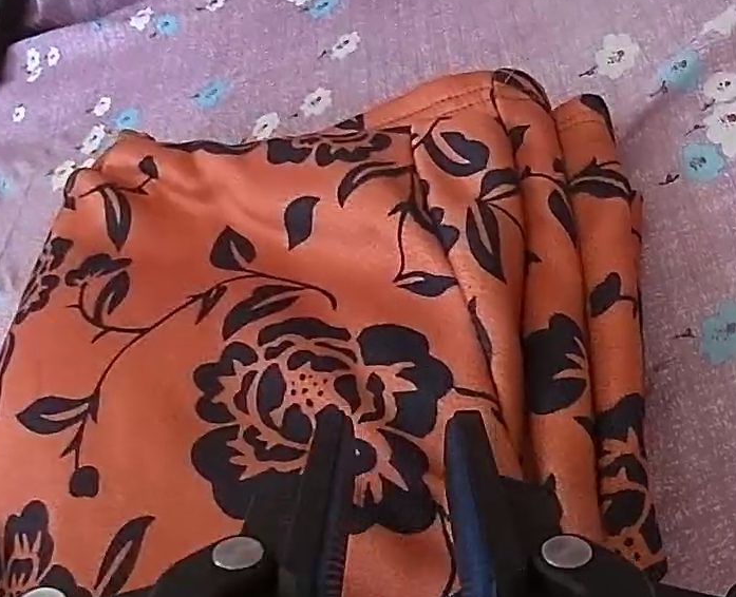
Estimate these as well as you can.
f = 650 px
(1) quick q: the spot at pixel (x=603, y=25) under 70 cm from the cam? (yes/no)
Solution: yes
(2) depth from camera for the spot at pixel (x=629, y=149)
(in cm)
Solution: 22.8 cm
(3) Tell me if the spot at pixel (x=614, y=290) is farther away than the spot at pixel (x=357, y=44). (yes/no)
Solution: no
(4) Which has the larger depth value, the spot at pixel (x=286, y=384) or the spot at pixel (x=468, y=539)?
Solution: the spot at pixel (x=286, y=384)
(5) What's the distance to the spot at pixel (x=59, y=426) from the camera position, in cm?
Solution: 18.7 cm
